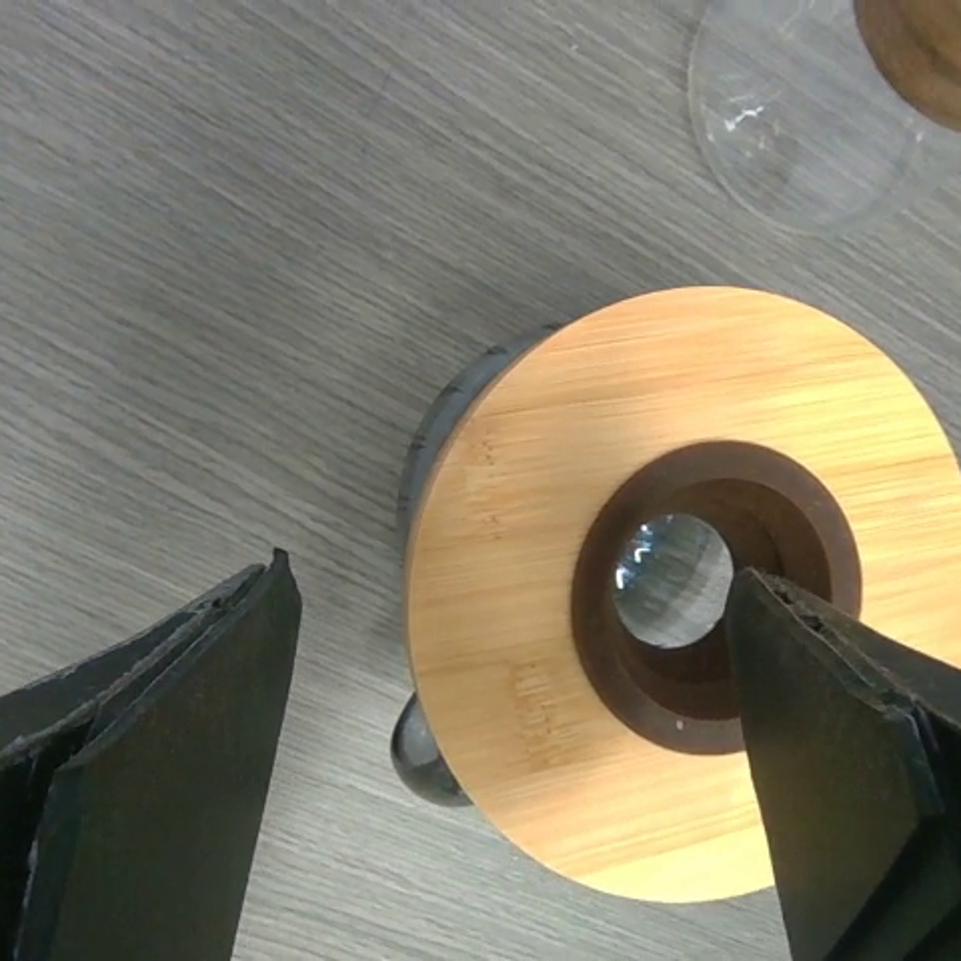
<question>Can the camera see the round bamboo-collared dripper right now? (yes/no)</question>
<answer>yes</answer>
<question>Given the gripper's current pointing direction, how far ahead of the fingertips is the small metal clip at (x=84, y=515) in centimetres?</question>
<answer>I can't find the small metal clip in this picture.</answer>
